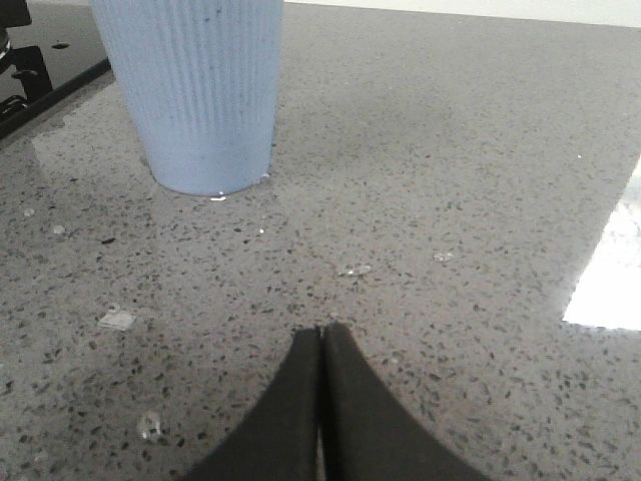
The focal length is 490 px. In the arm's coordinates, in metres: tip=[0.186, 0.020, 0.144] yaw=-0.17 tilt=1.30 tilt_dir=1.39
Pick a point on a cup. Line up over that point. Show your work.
Cup: at (190, 90)
Where the gripper would land: (327, 436)
Gap right in the picture ≈ -0.049 m
Gap up in the picture ≈ 0.105 m
Picture right, in the arm's axes = (cos(yaw), sin(yaw)) = (cos(-0.17), sin(-0.17)) = (0.986, -0.169)
Picture up, in the arm's axes = (-sin(yaw), cos(yaw)) = (0.169, 0.986)
Move = gap right × picture right + gap up × picture up = -0.049 × (0.986, -0.169) + 0.105 × (0.169, 0.986) = (-0.031, 0.112) m
New position = tip + move = (0.186, 0.020) + (-0.031, 0.112) = (0.155, 0.132) m
Length of the move = √((-0.031)² + 0.112²) = 0.116 m
Already lined up (within 0.02 m)? 0.116 ≥ 0.02, so no
